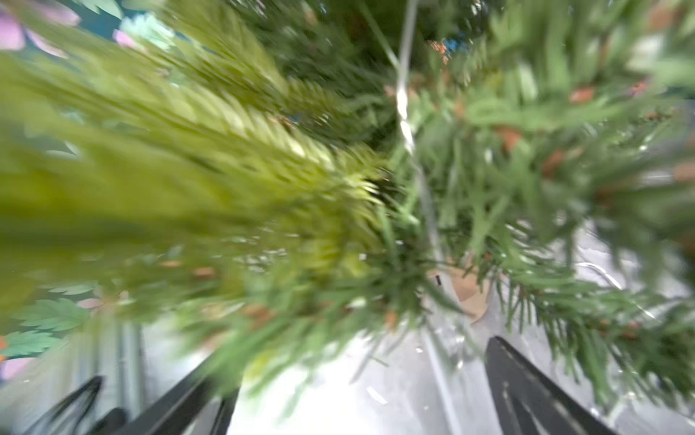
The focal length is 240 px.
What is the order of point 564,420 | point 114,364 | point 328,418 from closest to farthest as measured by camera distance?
point 564,420 → point 328,418 → point 114,364

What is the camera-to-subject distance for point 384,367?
221 mm

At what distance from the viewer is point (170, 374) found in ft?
0.92

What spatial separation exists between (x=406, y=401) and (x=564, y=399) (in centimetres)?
16.9

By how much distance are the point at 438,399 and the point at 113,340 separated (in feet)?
1.45

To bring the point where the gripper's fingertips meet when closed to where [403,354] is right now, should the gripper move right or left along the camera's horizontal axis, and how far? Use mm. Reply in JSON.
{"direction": "right", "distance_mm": 40}

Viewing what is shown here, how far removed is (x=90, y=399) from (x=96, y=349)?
93 mm

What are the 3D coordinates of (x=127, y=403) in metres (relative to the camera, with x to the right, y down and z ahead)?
(-0.257, 0.197, 0.270)

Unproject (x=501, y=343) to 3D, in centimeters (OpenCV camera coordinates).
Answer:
(4.9, 4.2, 8.4)

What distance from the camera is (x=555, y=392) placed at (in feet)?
0.21

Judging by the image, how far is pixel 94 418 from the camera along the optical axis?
267 millimetres

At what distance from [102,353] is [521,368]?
0.50m

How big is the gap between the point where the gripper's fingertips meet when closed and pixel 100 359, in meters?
0.44

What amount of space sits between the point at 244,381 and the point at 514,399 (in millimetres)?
78

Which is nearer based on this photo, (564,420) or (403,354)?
(564,420)

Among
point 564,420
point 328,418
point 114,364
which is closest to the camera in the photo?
point 564,420

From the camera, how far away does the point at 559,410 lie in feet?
0.20

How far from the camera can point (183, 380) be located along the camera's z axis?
77 mm

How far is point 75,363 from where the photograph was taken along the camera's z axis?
0.34m

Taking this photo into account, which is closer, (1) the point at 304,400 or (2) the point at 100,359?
(1) the point at 304,400

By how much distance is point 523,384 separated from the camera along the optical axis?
0.227 ft

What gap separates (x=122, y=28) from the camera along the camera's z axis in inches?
13.32

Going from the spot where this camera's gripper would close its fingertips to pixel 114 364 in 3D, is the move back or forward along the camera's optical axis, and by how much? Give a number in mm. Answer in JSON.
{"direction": "forward", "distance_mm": 219}

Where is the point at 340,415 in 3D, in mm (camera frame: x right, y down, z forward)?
(-15, 160, 205)

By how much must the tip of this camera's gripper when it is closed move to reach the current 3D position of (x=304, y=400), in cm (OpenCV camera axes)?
(-5.1, 10.9, 12.7)

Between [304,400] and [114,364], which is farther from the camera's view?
[114,364]

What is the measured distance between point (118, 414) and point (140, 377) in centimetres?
3.6
